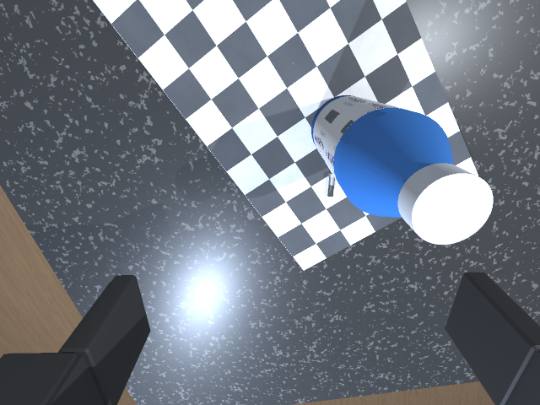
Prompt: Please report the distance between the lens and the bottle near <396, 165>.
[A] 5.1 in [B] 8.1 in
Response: [A] 5.1 in

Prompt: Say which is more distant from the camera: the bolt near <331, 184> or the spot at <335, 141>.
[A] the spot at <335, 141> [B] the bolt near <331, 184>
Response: [B] the bolt near <331, 184>

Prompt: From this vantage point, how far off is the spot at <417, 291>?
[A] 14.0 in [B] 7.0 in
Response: [A] 14.0 in

